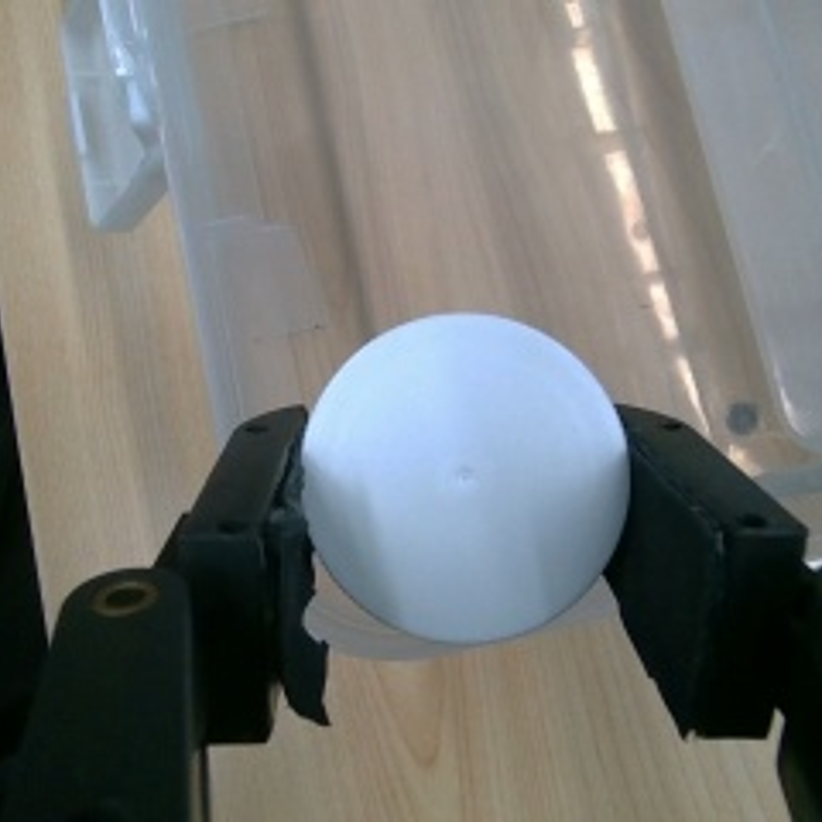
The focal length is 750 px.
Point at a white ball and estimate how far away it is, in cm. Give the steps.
Pixel: (467, 470)
Endpoints: (465, 316), (465, 642)
Apparent size = 642 - 316 = 326 px
Real size: about 3.9 cm
Distance = focal length * real size / apparent size = 750 * 3.9 / 326 = 9.0 cm
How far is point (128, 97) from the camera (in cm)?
17.2
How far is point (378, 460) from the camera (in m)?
0.089
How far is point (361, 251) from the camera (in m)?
0.266
